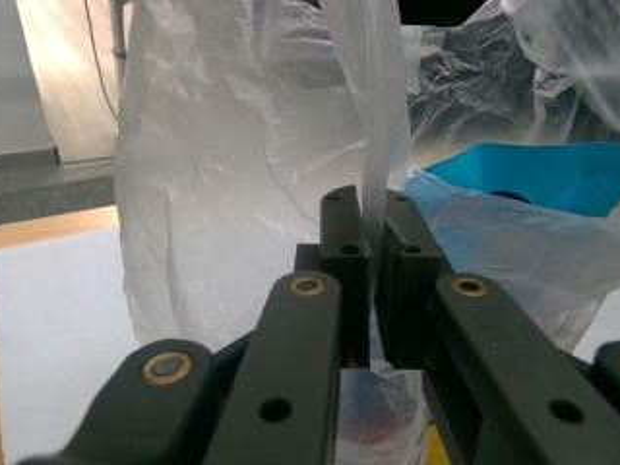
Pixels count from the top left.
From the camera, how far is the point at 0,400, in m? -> 0.319
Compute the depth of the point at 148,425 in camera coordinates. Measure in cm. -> 5.1
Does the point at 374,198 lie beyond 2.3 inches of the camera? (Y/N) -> Y.
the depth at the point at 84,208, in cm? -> 147.2
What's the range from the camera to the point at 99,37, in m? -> 2.175
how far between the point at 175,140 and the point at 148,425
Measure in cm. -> 14.3
